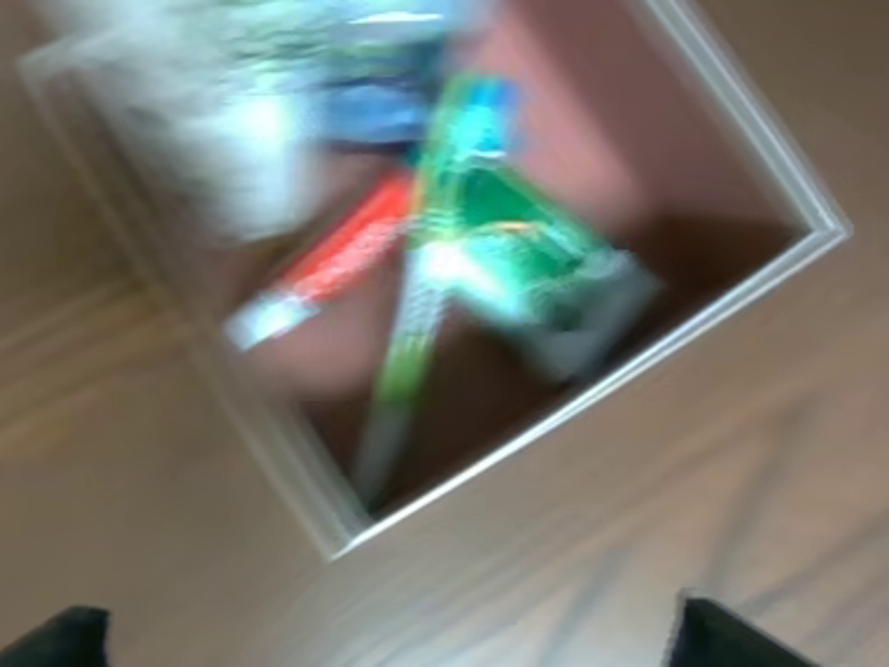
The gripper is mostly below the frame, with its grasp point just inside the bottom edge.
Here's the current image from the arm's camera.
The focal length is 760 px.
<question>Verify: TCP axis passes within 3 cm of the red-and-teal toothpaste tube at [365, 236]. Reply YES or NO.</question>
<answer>YES.</answer>
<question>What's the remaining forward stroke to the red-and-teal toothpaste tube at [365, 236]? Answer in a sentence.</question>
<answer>The approach-axis offset between the TCP and the red-and-teal toothpaste tube at [365, 236] is 23.6 cm.</answer>
